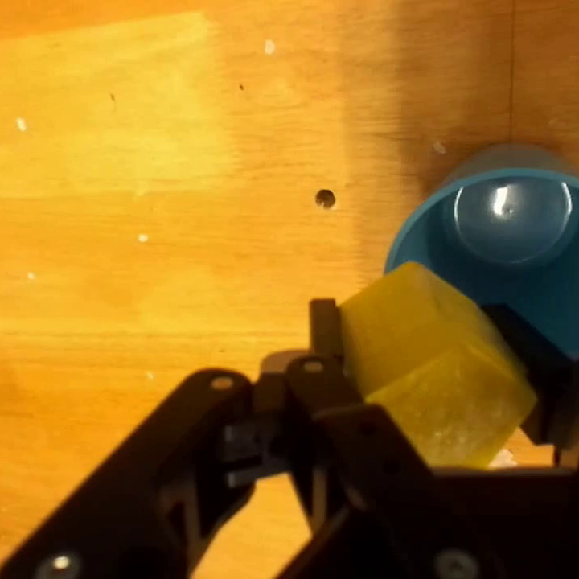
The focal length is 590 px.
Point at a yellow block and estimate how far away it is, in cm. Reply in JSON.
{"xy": [434, 367], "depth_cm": 12.7}
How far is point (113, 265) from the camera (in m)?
0.338
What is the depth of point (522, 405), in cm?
13.4
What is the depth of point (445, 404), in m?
0.129
